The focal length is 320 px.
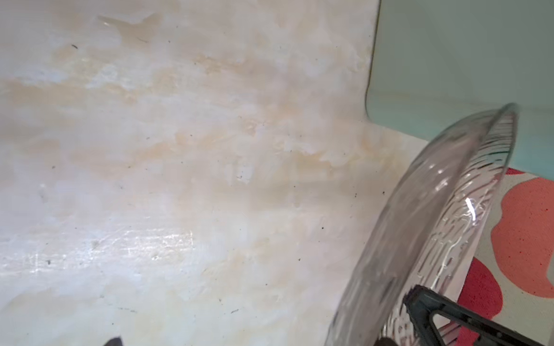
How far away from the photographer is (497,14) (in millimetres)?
184

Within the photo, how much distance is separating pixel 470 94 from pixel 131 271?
0.726ft

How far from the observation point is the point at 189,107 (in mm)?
171

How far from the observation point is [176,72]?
161 millimetres

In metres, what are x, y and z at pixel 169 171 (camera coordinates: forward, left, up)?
(0.173, 0.061, 0.001)

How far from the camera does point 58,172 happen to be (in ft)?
0.454

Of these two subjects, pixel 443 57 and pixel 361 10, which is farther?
pixel 361 10

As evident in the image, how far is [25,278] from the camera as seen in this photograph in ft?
0.462

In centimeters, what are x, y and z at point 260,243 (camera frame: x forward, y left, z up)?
(23.4, 1.3, -4.8)

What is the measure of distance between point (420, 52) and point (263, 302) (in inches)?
8.11

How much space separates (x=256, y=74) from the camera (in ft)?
0.632

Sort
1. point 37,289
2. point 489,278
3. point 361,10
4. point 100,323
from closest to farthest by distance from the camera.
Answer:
point 37,289 < point 100,323 < point 361,10 < point 489,278

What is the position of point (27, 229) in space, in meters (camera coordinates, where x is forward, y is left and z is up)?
(0.136, 0.114, -0.024)

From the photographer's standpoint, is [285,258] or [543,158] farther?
[285,258]

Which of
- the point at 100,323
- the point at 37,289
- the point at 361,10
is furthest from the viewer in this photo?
the point at 361,10

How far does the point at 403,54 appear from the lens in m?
0.233

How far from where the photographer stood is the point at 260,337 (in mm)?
265

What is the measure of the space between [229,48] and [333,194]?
0.482 ft

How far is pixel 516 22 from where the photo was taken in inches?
7.02

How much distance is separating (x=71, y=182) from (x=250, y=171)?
0.103 metres

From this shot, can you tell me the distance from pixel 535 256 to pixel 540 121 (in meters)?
0.518

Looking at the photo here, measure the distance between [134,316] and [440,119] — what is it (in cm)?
22.5
